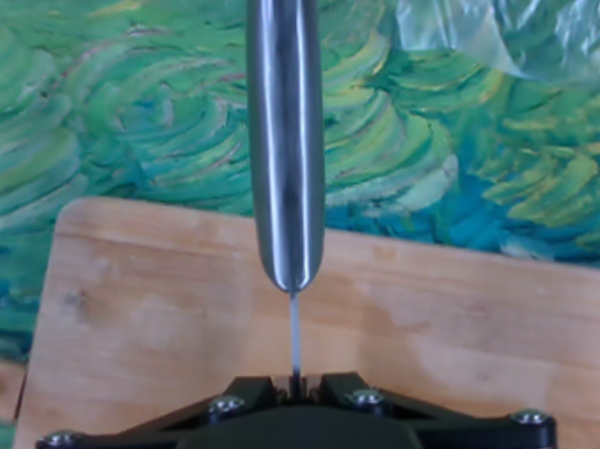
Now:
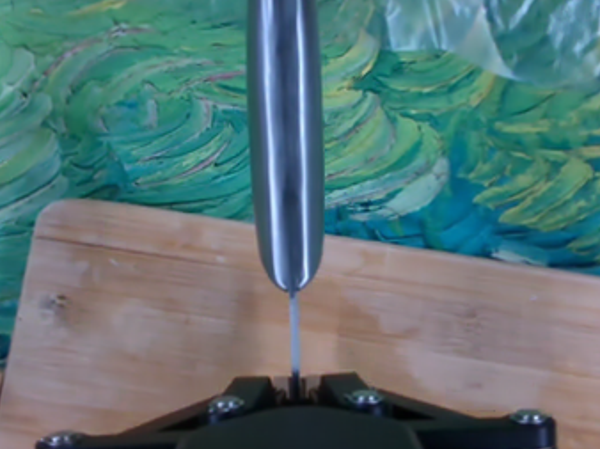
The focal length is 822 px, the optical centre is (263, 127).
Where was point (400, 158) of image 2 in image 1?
[410, 155]
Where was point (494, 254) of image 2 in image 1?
[502, 249]
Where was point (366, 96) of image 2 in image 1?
[377, 95]
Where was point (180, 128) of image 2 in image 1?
[195, 127]
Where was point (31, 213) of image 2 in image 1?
[51, 211]
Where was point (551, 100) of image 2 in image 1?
[558, 97]
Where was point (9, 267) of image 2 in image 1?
[31, 264]
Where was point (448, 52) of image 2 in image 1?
[457, 51]
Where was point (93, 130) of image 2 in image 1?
[110, 129]
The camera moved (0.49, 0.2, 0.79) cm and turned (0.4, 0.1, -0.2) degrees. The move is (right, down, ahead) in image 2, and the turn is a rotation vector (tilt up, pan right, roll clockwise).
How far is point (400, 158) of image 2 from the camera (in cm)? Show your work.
Same point in image 1: (410, 155)
Lens distortion: small
With the camera's turn undone = (410, 155) rotated by (-0.4, -0.1, 0.2) degrees = (408, 161)
Shift in x = 408 - 400 = 8 px, too small to triangulate
Estimated depth ≈ 33.8 cm
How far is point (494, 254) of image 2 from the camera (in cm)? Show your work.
Same point in image 1: (502, 249)
Lens distortion: small
With the camera's turn undone = (502, 249) rotated by (-0.4, -0.1, 0.2) degrees = (500, 256)
Shift in x = 500 - 494 = 6 px, too small to triangulate
Estimated depth ≈ 32.5 cm
